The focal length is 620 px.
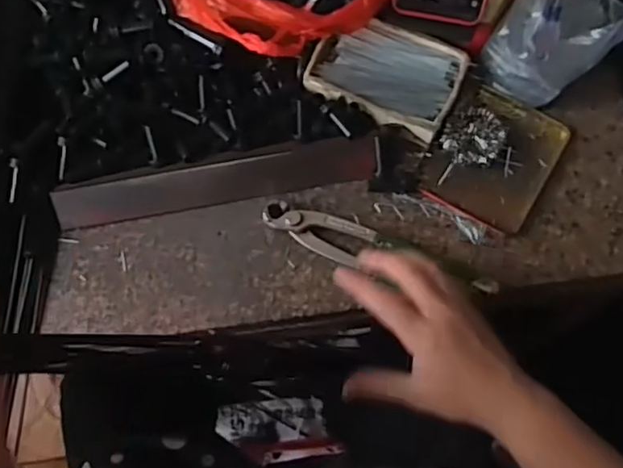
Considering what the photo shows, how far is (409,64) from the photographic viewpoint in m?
0.558

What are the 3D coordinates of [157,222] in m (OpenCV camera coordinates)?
(-0.135, -0.010, 0.541)

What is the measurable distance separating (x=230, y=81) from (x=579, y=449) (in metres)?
0.401

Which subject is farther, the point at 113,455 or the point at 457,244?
the point at 113,455

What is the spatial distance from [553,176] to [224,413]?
2.861 feet

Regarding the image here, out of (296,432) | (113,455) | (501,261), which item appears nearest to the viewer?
(501,261)

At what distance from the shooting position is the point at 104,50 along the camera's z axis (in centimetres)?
54.5

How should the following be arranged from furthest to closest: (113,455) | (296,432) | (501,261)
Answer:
(296,432) > (113,455) > (501,261)

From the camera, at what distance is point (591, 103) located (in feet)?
1.851

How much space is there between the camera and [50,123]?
0.538 metres

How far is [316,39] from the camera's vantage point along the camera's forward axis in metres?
0.555

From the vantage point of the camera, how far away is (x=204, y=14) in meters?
0.549

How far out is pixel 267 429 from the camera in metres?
1.195

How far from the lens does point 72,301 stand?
520 mm

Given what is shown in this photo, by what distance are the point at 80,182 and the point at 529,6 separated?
0.418 meters

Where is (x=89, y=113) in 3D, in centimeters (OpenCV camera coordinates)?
(-19.4, -10.6, 54.2)

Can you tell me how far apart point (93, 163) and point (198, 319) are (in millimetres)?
167

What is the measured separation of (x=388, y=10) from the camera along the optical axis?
53.6 cm

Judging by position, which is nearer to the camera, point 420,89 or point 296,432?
point 420,89

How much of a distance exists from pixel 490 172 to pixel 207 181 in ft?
0.817

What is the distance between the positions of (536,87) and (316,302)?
269 millimetres

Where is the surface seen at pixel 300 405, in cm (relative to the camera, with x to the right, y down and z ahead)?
(-2.2, 33.0, 118.5)

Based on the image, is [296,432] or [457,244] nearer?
[457,244]
